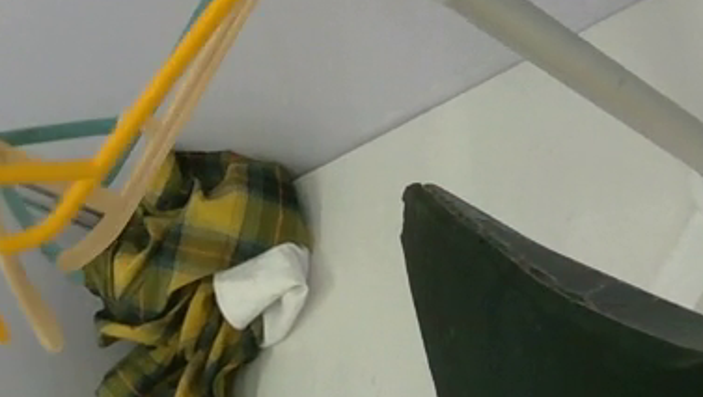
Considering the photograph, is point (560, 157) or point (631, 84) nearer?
point (631, 84)

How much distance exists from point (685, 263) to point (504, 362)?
442 millimetres

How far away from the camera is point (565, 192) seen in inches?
24.69

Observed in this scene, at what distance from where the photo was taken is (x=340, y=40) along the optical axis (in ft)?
2.301

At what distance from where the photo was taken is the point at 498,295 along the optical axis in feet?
0.368

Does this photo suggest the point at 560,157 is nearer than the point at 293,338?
Yes

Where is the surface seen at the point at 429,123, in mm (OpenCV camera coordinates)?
(68, -70, 768)

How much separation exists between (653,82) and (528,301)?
546 millimetres

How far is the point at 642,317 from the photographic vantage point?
95 mm

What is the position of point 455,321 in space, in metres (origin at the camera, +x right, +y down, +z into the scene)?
(0.015, 0.018, 0.129)

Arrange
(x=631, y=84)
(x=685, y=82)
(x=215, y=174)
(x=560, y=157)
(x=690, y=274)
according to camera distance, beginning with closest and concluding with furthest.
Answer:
(x=631, y=84) → (x=690, y=274) → (x=685, y=82) → (x=560, y=157) → (x=215, y=174)

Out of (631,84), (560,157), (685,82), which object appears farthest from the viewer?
(560,157)

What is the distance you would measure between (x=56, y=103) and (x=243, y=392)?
14.06 inches

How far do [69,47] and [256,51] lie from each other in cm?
18.3

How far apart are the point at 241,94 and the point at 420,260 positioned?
65.3cm

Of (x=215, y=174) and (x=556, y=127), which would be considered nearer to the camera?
(x=556, y=127)

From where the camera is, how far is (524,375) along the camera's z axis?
105 mm

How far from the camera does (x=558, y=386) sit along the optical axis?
96 mm

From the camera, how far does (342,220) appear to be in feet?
2.679

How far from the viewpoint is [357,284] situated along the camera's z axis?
76.7 centimetres

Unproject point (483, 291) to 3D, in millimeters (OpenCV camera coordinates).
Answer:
(17, 12, 117)

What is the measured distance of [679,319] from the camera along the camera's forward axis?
0.096m

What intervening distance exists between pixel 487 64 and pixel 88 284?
19.50 inches
